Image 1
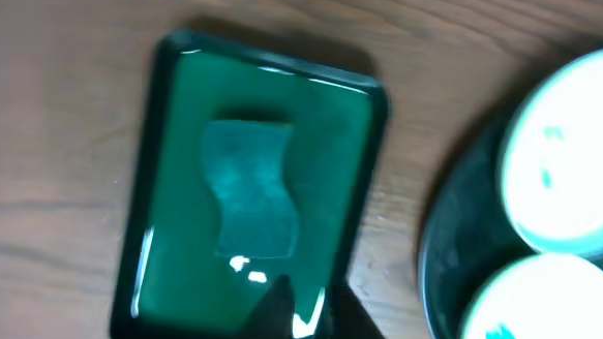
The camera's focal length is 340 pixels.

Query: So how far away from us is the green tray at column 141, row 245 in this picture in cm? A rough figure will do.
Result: Around 30 centimeters.
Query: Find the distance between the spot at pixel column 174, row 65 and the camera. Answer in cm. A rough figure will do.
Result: Around 28 centimeters.
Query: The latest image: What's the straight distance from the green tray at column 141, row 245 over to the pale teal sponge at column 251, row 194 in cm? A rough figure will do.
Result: Around 11 centimeters.
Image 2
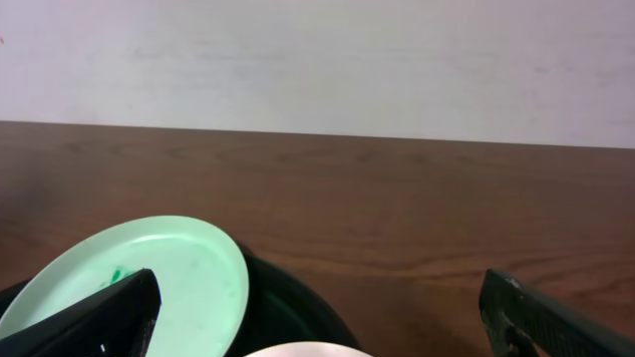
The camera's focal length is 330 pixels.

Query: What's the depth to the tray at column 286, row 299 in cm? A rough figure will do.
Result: Around 29 centimeters.
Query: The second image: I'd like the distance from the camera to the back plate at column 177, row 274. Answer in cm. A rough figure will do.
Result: Around 30 centimeters.
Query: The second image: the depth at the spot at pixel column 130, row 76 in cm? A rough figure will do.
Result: Around 60 centimeters.
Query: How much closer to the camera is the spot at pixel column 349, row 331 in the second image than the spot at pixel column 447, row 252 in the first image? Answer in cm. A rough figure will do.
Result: 6 centimeters.
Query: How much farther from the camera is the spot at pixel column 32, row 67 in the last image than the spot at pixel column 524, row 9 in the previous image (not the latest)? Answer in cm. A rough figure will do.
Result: 32 centimeters.
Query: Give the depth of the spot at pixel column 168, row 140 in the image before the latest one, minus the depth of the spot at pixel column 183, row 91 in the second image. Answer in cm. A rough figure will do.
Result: -31 centimeters.
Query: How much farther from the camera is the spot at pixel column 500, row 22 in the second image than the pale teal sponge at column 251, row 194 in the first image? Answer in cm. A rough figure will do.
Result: 19 centimeters.
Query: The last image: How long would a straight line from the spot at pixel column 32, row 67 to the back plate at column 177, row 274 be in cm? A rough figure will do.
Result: Around 62 centimeters.
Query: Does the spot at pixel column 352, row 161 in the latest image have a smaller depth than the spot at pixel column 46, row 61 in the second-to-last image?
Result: No.
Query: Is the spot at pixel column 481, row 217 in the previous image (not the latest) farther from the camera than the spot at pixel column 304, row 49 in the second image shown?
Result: No.
